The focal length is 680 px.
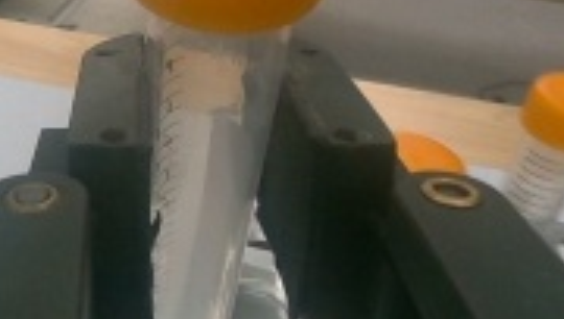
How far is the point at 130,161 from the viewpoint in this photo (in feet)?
0.24

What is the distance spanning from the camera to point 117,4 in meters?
1.93

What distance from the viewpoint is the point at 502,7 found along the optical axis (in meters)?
2.27

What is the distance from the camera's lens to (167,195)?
0.287 ft

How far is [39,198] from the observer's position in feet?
0.23

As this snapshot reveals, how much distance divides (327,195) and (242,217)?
0.060 ft

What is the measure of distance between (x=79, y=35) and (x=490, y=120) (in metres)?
0.27

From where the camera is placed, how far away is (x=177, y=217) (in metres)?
0.09

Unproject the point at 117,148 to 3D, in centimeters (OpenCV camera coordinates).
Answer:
(-1.8, -0.1, 7.4)

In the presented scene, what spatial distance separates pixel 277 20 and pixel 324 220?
0.087 feet

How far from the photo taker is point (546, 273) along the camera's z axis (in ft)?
0.23

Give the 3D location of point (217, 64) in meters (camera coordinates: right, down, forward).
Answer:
(-0.007, -0.010, 0.068)

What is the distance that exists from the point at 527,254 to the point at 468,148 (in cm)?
36.0

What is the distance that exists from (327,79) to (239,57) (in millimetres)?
23

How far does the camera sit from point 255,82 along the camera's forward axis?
0.07m

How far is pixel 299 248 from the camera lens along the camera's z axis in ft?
0.28

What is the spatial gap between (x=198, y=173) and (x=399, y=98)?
0.38 metres

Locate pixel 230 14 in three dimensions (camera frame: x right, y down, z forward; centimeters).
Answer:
(-0.5, -1.3, 6.1)
